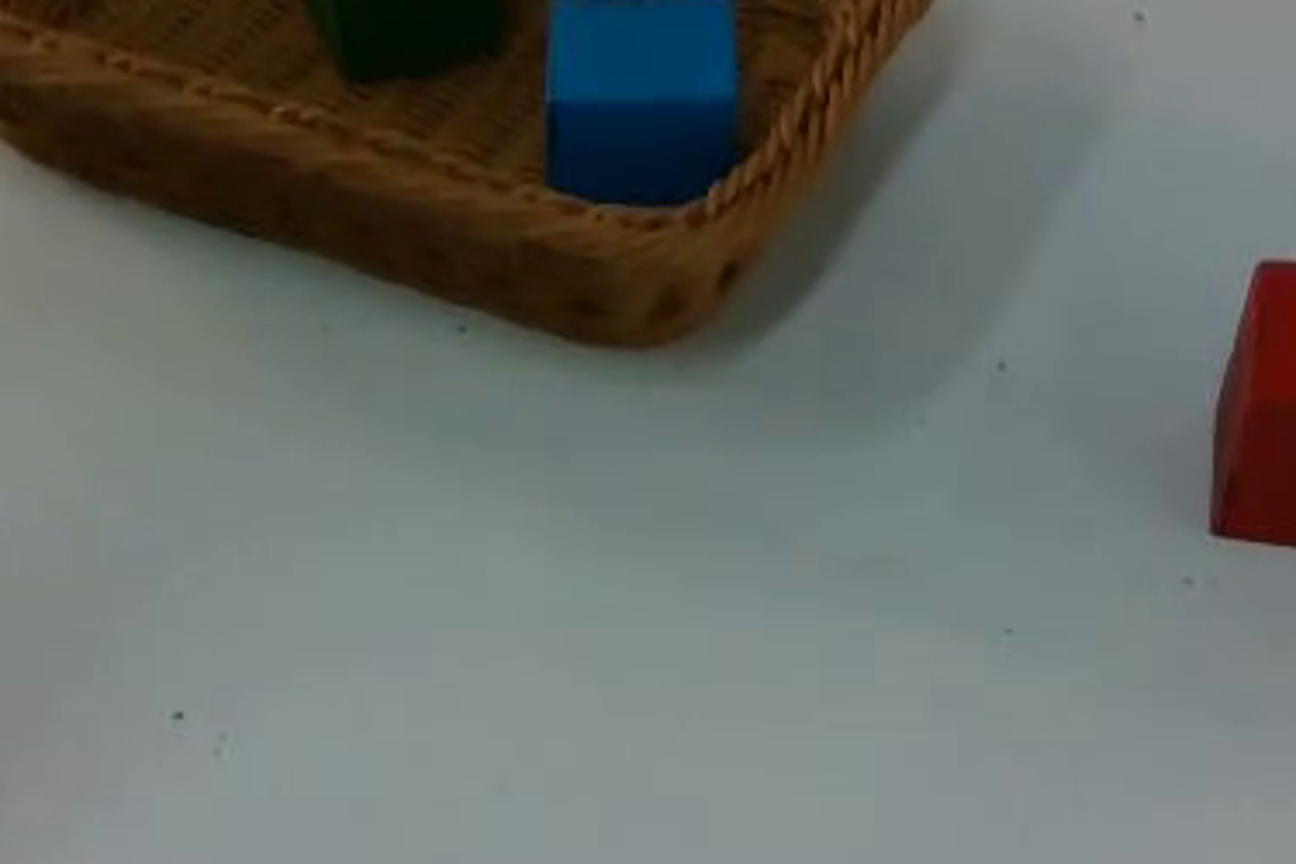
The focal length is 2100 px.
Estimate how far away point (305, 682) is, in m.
0.501
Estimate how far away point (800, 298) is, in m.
0.580
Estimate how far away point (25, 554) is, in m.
0.533
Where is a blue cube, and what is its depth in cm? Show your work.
Location: (644, 67)
Edges: (547, 100), (737, 100)
Span in the image = 737 - 547 = 190 px
Real span ~ 4.8 cm
Depth = focal length * real span / span in the image = 2100 * 4.8 / 190 = 53.1 cm
